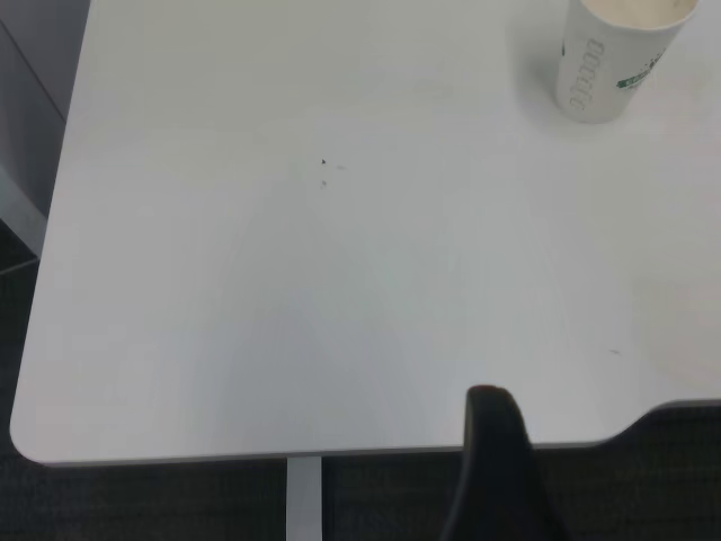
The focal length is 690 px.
### What depth does the camera see the spot at <548, 268> at (centimetres)? Digits only.
52.3

### Please estimate how far the spot at <548, 268> lies from the spot at <231, 207>. I need it in centimetres. Digits only.
25.3

### Work out how far the spot at <231, 207> is from the camera's viewpoint. I need it in centimetres. Digits only.
55.6

### What's the z-distance of the spot at <158, 231> from the camera (centimetres)? Digits only.
55.0

### How far does the camera sit from the spot at <693, 347> (centimetres)? Digits only.
49.2

